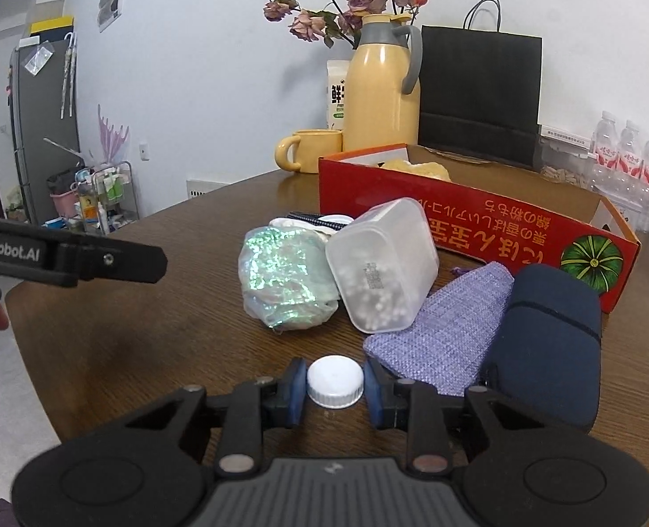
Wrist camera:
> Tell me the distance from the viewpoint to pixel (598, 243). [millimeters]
198 mm
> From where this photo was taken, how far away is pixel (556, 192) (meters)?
0.380 m
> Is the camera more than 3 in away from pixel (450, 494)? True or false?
false
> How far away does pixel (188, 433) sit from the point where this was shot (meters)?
0.066 m
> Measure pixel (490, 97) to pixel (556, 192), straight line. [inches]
10.1 in
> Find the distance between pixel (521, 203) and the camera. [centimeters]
23.3 cm
